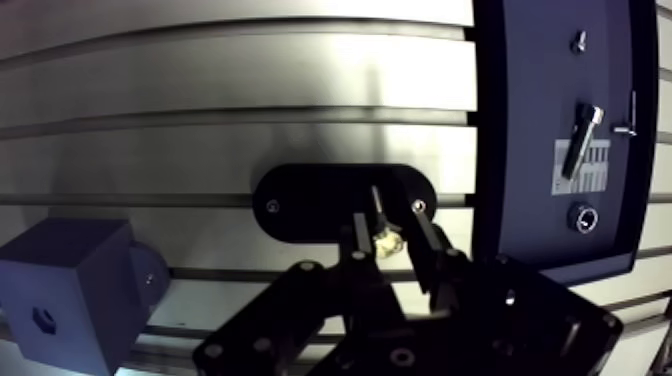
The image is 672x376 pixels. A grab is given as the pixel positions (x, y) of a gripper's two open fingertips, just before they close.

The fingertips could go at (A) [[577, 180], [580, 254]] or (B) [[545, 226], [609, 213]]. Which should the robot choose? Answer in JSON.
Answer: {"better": "B", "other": "blocked"}

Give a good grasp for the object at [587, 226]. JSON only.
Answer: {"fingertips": [[560, 222], [597, 210]]}

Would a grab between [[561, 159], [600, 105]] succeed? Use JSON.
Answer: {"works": false, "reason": "slips"}

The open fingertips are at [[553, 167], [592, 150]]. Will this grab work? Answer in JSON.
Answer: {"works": false, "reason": "slips"}

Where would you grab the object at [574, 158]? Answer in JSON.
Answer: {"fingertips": [[555, 122], [605, 140]]}

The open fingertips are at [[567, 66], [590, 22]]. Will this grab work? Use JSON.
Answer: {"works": true}

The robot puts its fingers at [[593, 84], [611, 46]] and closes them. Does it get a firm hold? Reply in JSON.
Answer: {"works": false, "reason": "misses"}

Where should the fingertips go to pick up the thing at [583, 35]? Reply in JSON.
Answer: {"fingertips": [[560, 74], [594, 14]]}

